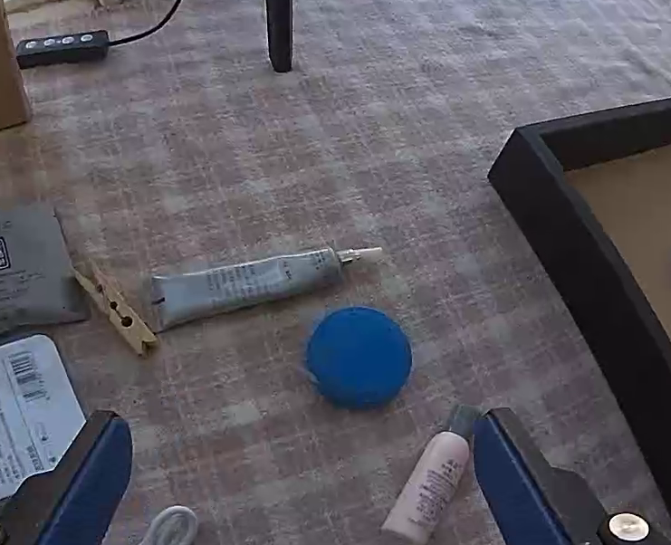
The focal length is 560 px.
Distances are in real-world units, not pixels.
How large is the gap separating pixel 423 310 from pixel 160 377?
13.6 centimetres

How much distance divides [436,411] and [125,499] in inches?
5.92

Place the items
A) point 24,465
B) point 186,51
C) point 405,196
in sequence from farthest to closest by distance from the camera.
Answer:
point 186,51 → point 405,196 → point 24,465

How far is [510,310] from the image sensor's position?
29.8cm

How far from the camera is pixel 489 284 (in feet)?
0.993

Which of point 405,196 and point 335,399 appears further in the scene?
point 405,196

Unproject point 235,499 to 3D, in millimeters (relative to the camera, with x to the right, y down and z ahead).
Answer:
(-42, 99, 225)

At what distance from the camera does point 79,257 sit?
0.264m

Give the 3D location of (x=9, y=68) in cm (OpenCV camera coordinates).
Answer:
(-18.8, -11.9, 26.7)

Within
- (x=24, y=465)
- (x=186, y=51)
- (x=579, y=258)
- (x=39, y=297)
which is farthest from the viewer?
(x=186, y=51)

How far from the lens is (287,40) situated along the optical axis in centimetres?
34.1

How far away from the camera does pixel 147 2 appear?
37.1cm

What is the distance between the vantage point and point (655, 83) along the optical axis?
452 mm

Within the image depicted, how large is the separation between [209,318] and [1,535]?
0.199m

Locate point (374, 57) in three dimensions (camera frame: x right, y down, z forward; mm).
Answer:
(29, -154, 379)

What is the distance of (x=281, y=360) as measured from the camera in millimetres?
260

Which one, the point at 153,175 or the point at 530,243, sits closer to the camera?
the point at 153,175

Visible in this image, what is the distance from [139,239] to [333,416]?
5.25 inches

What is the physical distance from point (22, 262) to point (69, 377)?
61 millimetres

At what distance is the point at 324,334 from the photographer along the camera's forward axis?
25.7cm

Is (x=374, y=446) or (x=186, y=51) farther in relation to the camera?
(x=186, y=51)

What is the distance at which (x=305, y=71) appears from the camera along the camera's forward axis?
0.358 m

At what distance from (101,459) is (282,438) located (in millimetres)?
156
